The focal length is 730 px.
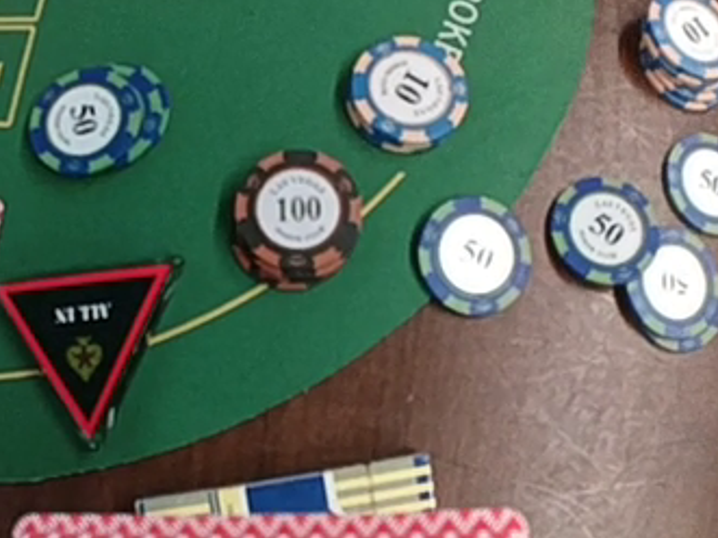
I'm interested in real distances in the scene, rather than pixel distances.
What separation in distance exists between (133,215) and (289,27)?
0.292 ft

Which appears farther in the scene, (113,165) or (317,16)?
(317,16)

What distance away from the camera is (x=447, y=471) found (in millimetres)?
233

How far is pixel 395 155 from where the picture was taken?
0.822 ft

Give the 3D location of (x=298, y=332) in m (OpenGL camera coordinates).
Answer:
(-0.020, -0.021, -0.236)

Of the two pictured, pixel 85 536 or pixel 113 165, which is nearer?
pixel 85 536

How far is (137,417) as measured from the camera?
0.226m

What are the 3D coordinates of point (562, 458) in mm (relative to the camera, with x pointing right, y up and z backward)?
(71, -62, -237)

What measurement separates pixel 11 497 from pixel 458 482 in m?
0.152

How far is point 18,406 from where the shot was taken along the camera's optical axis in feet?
0.735

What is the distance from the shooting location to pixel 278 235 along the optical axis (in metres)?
0.228

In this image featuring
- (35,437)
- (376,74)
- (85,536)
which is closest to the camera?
(85,536)

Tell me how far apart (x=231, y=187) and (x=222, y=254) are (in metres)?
0.023

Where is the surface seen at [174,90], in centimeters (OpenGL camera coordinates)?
(-6.4, 6.5, -25.0)

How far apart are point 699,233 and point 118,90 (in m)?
0.215

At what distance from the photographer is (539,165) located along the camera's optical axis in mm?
256

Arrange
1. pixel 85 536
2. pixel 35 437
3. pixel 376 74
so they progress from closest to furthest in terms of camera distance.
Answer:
pixel 85 536 < pixel 35 437 < pixel 376 74

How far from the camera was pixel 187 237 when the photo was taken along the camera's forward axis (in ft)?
0.785

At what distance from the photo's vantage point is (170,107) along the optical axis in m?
0.248

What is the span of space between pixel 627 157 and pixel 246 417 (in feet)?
0.547

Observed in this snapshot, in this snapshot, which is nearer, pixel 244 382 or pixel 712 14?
pixel 244 382

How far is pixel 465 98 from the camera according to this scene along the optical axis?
24.6cm

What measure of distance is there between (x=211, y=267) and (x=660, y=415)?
0.164m
